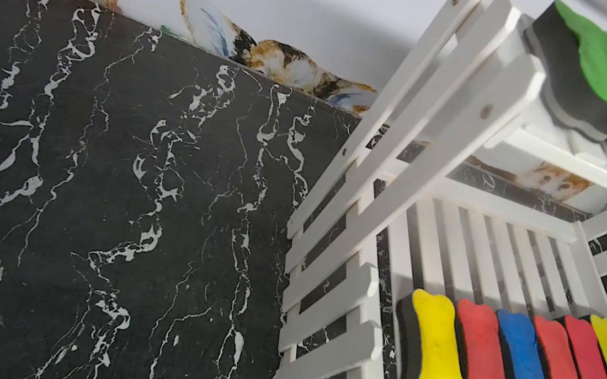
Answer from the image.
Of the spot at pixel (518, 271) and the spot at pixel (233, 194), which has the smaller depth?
spot at pixel (518, 271)
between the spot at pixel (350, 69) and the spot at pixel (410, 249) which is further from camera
spot at pixel (350, 69)
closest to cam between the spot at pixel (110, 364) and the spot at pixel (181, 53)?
spot at pixel (110, 364)
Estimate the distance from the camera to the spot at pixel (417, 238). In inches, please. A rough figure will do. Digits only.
12
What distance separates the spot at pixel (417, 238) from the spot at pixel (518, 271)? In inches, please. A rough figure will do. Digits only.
5
